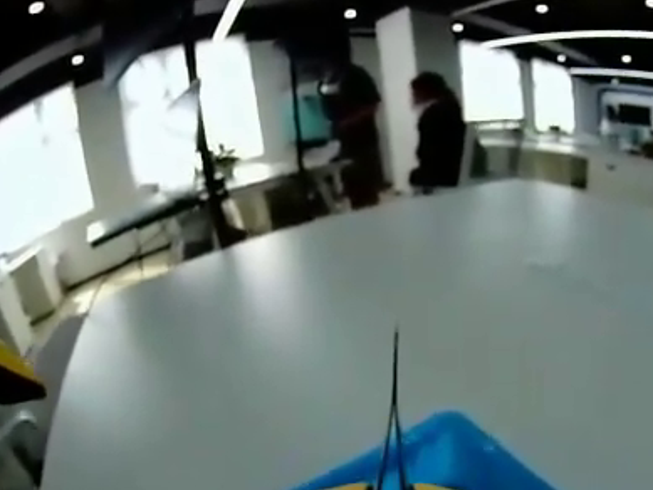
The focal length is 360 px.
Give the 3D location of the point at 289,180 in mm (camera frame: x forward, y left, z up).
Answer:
(1936, 208, 357)

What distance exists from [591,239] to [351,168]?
1974 mm

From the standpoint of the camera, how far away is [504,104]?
14.181 ft

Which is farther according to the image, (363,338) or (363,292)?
(363,292)

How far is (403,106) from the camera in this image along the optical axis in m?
3.44

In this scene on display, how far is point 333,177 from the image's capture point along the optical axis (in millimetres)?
2353

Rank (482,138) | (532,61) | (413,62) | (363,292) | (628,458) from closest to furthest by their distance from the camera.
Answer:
(628,458) → (363,292) → (482,138) → (413,62) → (532,61)

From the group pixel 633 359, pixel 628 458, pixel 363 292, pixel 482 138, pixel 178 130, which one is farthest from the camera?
pixel 482 138

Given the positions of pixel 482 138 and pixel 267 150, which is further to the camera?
pixel 267 150

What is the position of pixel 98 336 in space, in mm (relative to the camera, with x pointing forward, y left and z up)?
(419, 330, -109)

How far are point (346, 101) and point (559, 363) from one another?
213.2 centimetres

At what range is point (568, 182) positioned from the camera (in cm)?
245.1

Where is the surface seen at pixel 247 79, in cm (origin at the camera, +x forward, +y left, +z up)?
(360.3, 92.3, 185.3)

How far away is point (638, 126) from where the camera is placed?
299.5cm

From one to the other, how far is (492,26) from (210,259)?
4461mm

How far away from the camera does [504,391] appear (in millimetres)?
209

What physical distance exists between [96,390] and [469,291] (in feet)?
1.37

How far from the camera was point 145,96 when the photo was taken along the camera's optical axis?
126.67 inches

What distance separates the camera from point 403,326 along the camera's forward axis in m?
0.32

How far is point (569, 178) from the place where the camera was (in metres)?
2.43

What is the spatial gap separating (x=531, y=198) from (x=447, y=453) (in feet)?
2.50

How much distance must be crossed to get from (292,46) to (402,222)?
1285 millimetres

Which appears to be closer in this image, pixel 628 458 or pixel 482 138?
pixel 628 458
